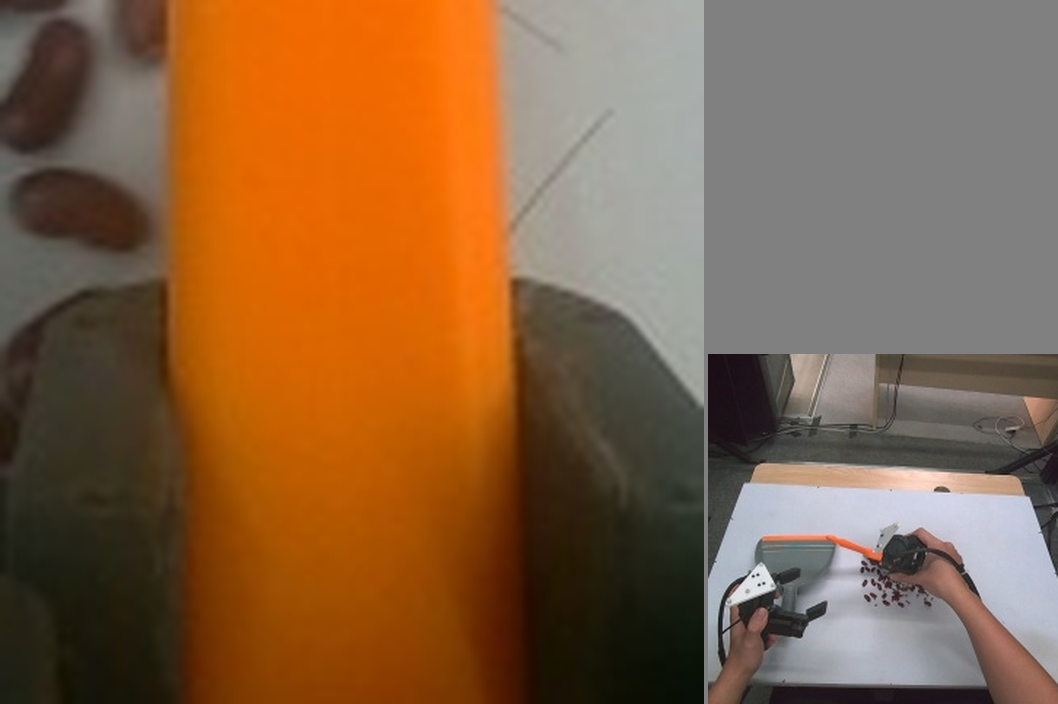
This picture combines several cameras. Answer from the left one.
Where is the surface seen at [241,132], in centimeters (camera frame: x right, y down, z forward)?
(-0.6, -1.2, 7.9)

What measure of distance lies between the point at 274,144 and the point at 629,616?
0.104 ft

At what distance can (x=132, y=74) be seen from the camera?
0.148m

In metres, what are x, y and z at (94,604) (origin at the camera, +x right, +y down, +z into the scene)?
(-0.013, 0.013, 0.071)

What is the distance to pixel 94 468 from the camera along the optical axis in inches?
2.87

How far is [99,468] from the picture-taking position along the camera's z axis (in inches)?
2.87

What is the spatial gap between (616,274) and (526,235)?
0.041 ft

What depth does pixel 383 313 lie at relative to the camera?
3.07 inches

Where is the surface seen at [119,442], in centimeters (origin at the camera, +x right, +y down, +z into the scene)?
(-1.3, 0.5, 7.6)

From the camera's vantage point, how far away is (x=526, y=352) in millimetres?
88

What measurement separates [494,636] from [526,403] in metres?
0.014

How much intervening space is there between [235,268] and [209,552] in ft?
0.052

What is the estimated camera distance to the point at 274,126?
79 mm

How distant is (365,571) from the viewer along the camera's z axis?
0.077 m

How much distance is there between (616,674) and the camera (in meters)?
0.074

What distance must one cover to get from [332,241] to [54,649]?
0.088 feet

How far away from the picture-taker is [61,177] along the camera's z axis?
142mm
